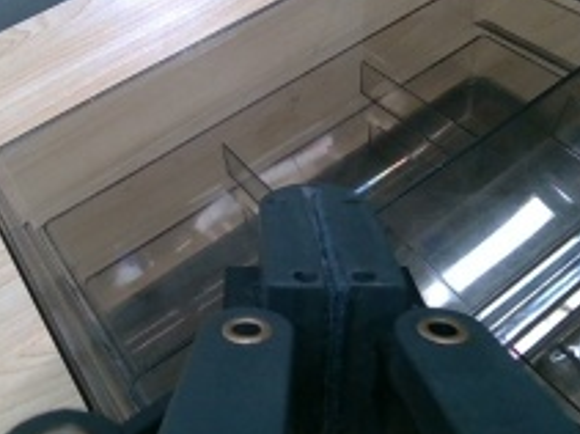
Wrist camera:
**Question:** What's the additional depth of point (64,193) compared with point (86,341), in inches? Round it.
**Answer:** 3 inches

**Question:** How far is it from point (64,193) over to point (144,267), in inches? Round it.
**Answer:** 2 inches

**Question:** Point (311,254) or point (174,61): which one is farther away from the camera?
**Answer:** point (174,61)

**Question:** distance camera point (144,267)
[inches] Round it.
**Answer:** 9 inches

